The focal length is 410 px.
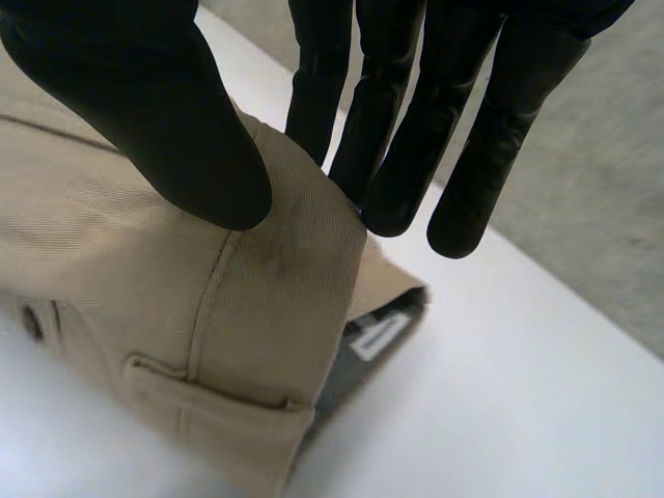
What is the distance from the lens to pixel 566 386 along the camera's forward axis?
1.295 feet

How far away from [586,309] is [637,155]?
0.719 feet

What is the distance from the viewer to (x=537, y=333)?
45.0cm

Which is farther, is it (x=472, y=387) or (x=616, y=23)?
(x=616, y=23)

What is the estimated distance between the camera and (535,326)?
1.512 ft

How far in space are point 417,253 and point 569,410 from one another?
207 millimetres

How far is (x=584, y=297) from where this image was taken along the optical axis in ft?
1.987

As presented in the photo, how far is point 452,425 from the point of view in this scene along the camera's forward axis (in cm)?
28.8

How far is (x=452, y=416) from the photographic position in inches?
11.61

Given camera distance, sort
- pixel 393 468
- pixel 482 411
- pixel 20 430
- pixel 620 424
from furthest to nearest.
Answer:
pixel 620 424 > pixel 482 411 > pixel 393 468 > pixel 20 430

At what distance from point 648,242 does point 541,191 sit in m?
0.152

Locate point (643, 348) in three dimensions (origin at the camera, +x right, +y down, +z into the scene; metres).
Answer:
(0.444, 0.144, 0.570)

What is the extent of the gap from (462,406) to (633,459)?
0.608 ft

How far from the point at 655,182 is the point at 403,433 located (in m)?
0.505

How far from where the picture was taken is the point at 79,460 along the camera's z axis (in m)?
0.175

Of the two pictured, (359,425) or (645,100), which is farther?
(645,100)

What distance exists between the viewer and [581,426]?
356 mm

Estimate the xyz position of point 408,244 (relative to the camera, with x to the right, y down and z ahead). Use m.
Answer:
(0.092, -0.001, 0.471)

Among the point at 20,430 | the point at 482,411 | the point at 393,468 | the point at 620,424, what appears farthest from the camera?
the point at 620,424

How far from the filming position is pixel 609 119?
1.777 ft

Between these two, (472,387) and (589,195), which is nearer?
(472,387)

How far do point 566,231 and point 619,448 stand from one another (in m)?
0.329

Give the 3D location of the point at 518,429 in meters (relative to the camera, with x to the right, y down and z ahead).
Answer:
(0.148, 0.143, 0.316)
